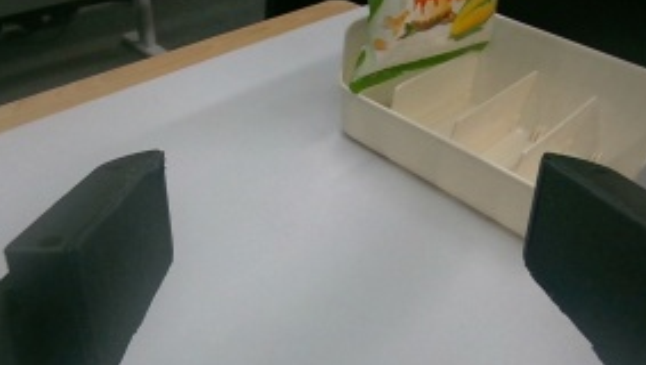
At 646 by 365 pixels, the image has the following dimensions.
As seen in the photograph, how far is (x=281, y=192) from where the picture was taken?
1.220 feet

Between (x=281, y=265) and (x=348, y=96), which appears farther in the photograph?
(x=348, y=96)

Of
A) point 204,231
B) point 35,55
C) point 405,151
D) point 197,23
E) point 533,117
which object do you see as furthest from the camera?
point 197,23

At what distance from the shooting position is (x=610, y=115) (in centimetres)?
39.5

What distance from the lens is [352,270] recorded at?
1.042ft

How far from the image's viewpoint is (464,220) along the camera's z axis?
0.364 metres

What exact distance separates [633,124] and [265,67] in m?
0.340

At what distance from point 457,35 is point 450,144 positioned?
0.387 ft

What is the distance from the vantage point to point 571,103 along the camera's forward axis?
1.351 feet

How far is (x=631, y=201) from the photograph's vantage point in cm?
8.4

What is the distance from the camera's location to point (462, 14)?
0.400 m

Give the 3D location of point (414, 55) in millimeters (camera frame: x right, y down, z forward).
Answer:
(73, -101, 401)

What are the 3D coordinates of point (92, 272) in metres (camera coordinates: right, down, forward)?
(-0.034, 0.013, 0.072)

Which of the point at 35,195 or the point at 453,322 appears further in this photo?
the point at 35,195

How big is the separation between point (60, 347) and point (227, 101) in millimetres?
412

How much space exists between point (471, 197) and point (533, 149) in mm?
53

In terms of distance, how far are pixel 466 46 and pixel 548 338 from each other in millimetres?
253

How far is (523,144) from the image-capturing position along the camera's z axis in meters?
0.438

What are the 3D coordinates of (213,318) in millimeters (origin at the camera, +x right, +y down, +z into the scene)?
(-63, 78, 281)

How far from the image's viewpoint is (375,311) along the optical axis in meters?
0.294

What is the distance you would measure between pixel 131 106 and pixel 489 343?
1.162 feet

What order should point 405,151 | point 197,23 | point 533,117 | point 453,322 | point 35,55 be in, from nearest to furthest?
point 453,322 → point 405,151 → point 533,117 → point 35,55 → point 197,23
